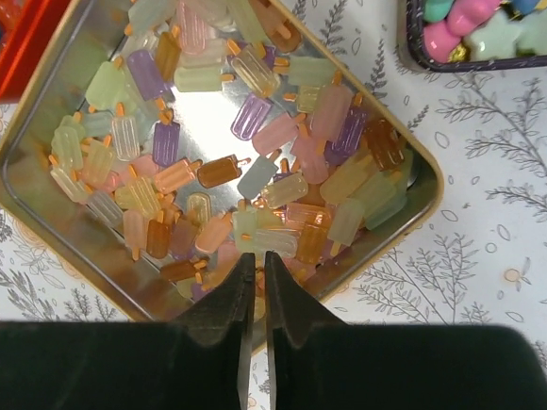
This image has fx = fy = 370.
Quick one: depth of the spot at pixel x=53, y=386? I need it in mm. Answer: ~30 millimeters
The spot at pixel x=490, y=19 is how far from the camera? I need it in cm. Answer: ~17.0 centimeters
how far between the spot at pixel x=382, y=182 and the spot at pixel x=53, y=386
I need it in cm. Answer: ~19.4 centimeters
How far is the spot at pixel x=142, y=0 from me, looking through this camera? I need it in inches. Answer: ~7.7 inches
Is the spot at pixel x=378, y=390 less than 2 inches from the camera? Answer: yes
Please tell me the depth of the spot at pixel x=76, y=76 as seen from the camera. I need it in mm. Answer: ~205 millimeters
